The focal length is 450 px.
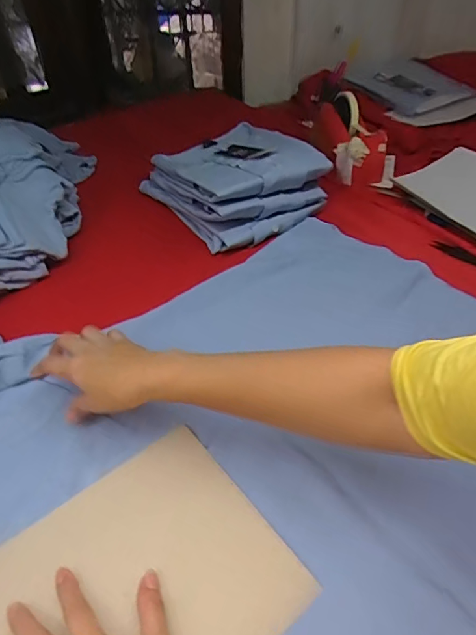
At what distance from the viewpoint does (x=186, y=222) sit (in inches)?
30.11

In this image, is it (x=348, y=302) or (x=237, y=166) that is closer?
(x=348, y=302)

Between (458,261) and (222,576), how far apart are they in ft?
1.79

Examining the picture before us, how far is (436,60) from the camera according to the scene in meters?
1.20

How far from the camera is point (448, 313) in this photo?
600mm

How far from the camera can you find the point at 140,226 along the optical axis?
741 mm

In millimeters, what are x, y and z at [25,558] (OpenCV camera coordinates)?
(-185, 210, 394)

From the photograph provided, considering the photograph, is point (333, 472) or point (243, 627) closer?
point (243, 627)

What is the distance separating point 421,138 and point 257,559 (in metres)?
0.88

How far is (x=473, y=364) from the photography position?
27.2 centimetres

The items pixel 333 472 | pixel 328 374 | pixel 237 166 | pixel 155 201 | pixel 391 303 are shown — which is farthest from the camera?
pixel 155 201

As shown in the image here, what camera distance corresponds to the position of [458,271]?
0.66m

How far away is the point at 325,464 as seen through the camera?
0.44 meters

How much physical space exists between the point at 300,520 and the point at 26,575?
241mm

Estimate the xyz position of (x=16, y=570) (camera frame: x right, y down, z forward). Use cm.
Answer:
(-19.0, 21.6, 38.8)

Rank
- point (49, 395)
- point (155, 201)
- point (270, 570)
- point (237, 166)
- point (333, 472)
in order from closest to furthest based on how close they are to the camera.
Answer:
point (270, 570) < point (333, 472) < point (49, 395) < point (237, 166) < point (155, 201)

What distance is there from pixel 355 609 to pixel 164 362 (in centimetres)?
25.6

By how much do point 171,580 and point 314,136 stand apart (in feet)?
2.98

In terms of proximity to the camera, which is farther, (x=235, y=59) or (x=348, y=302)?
(x=235, y=59)

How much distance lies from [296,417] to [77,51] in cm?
140.4

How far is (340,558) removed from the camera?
15.48 inches

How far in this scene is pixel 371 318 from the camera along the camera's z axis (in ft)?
2.00

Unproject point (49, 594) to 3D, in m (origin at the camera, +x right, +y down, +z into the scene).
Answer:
(-0.155, 0.228, 0.374)
